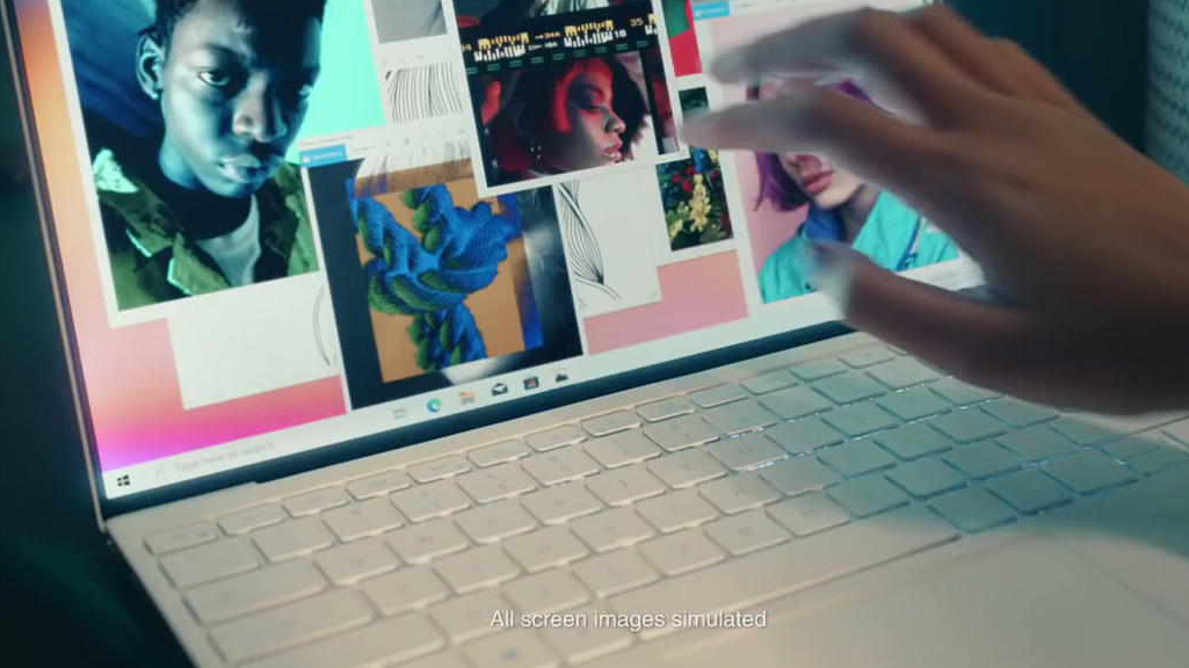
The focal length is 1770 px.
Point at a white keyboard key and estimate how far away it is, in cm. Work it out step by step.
Position in the image: (791, 566)
Endpoints: (617, 610), (948, 525)
Apparent size = sqrt((948 - 617)^2 + (610 - 525)^2) = 342 px
Real size: about 9.0 cm
Distance = focal length * real size / apparent size = 1770 * 9.0 / 342 = 46.6 cm
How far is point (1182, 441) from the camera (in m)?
0.523
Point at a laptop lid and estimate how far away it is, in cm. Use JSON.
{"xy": [433, 77], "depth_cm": 54.0}
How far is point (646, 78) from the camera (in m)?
0.570
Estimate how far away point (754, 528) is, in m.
0.480
